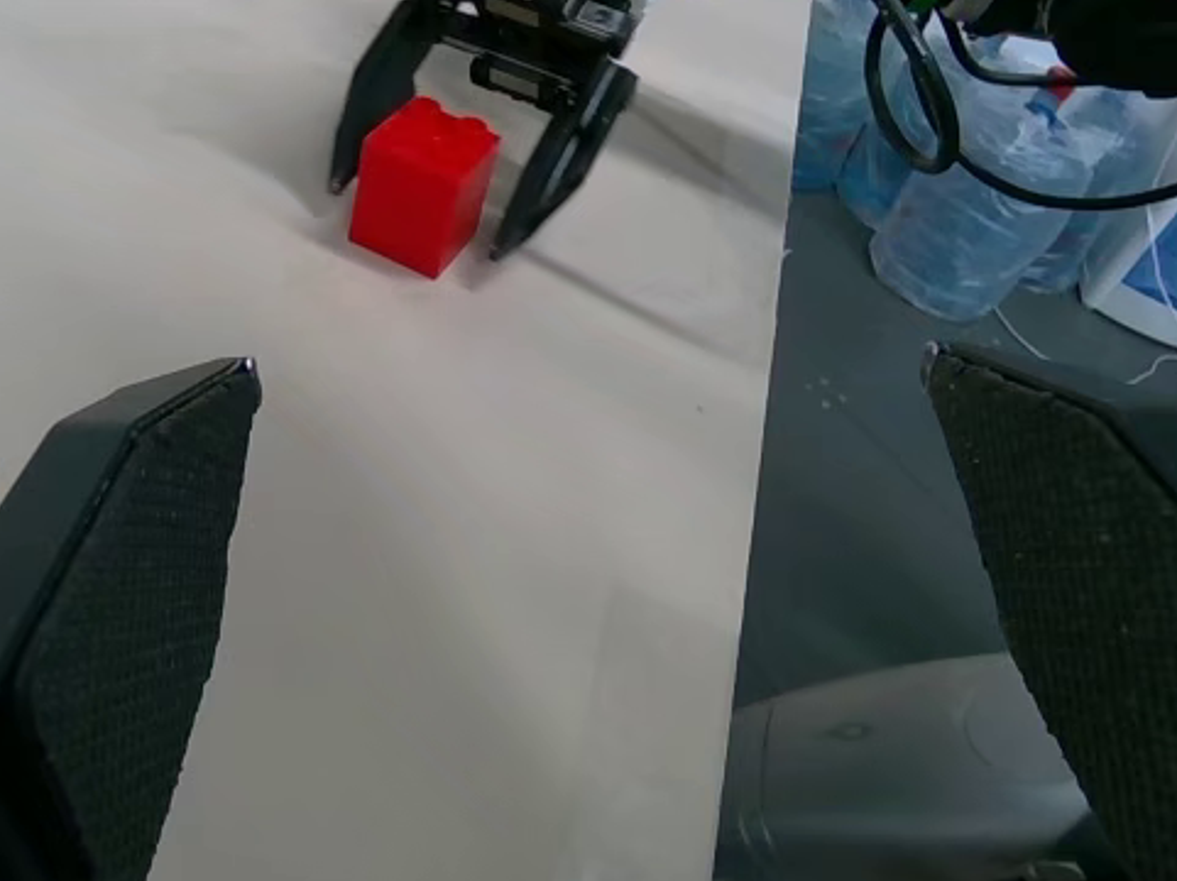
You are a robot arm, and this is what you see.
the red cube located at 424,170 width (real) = 4.1cm.
